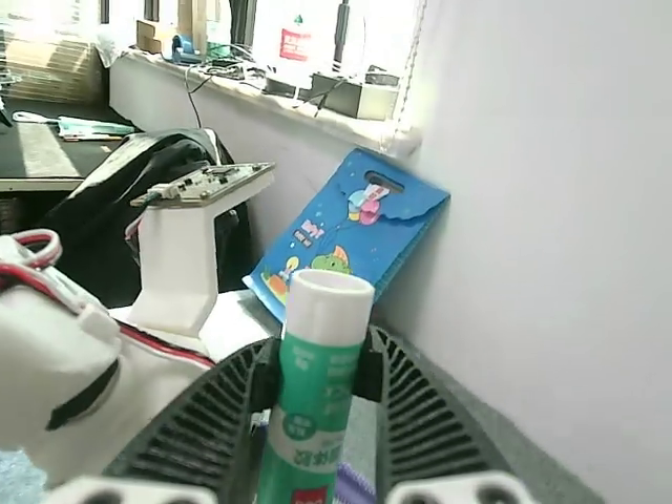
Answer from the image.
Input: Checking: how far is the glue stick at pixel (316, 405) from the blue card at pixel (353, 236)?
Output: 56.5 cm
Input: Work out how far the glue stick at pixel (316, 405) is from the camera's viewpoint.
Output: 11.8 cm
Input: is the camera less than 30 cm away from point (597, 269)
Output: No
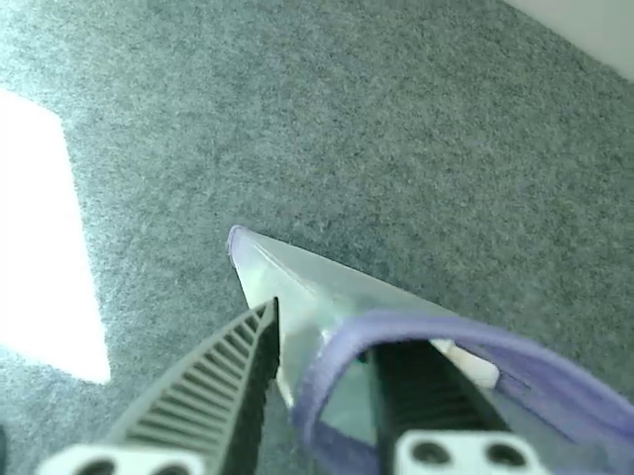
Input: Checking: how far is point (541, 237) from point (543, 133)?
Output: 10.1 cm
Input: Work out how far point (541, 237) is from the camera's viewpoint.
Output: 37.6 cm
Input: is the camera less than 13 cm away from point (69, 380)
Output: No
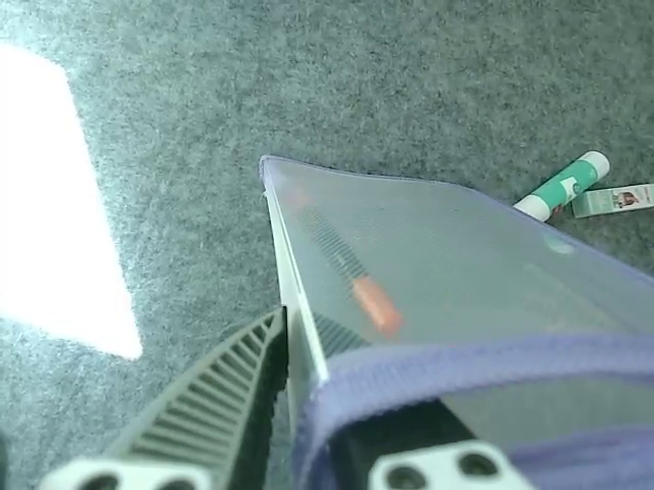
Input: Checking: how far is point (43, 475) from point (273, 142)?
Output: 22.0 cm
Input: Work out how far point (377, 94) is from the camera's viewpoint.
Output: 30.7 cm
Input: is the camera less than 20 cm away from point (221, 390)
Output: Yes
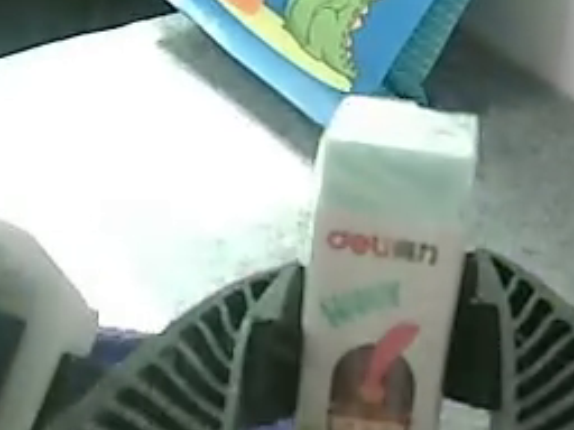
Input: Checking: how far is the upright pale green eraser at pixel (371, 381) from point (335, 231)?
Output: 1.9 cm
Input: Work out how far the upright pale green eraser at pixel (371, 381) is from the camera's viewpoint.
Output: 12.4 cm
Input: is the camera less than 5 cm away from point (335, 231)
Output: No
